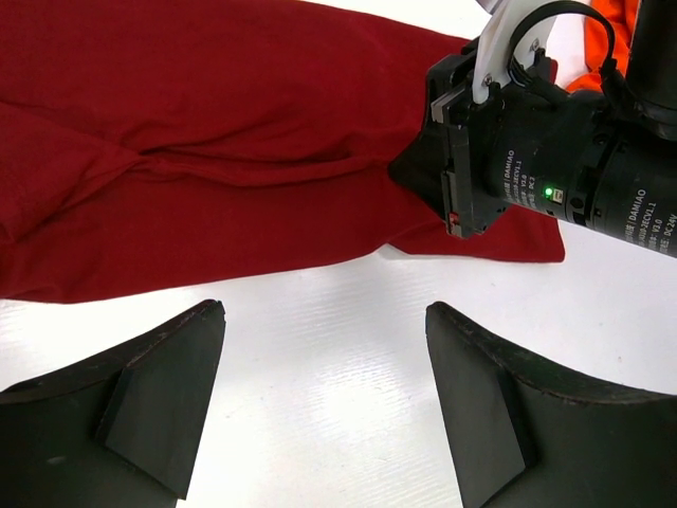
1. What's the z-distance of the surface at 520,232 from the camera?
approximately 39.9 centimetres
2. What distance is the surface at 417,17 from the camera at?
approximately 38.4 centimetres
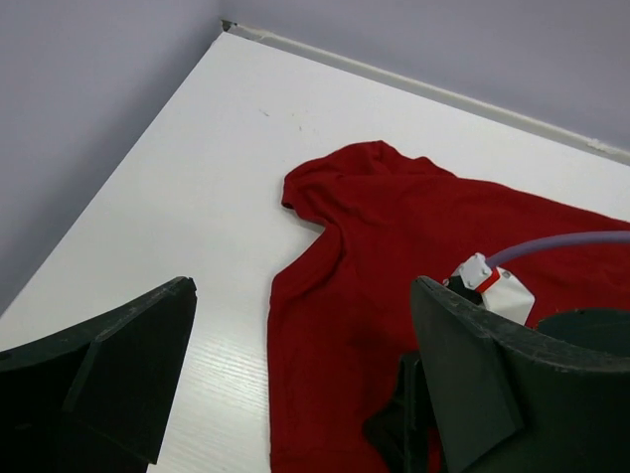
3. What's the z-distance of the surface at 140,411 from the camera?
approximately 10.4 centimetres
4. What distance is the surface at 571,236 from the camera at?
approximately 44.3 centimetres
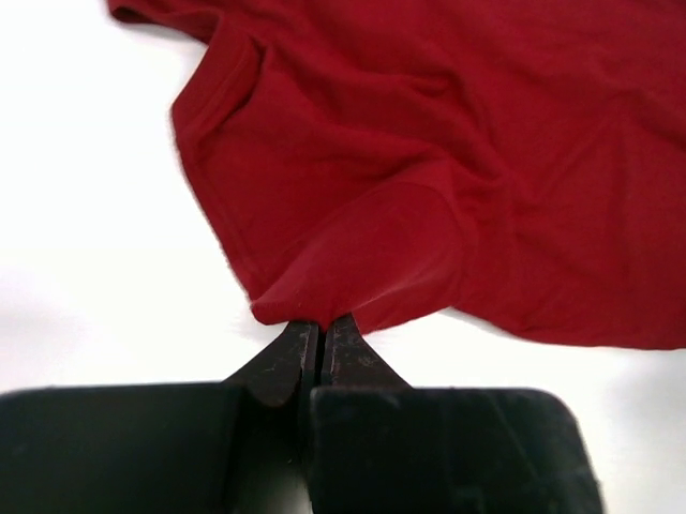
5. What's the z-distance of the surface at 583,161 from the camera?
approximately 35.5 centimetres
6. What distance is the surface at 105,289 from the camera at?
approximately 28.5 centimetres
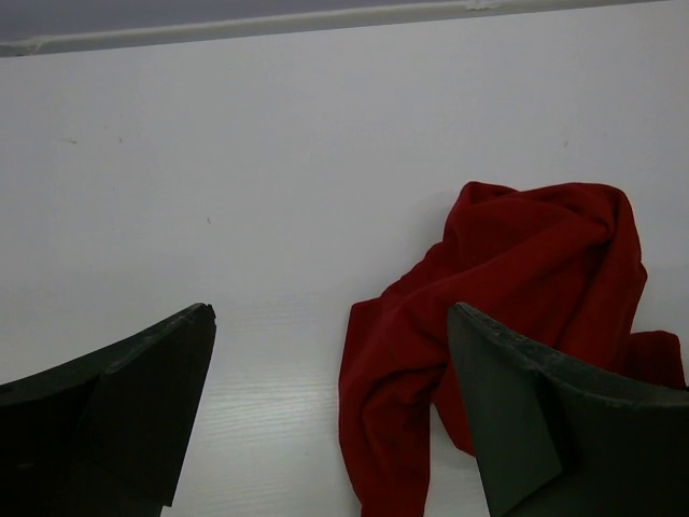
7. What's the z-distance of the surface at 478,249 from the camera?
approximately 32.3 centimetres
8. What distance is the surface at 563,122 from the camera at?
approximately 43.6 centimetres
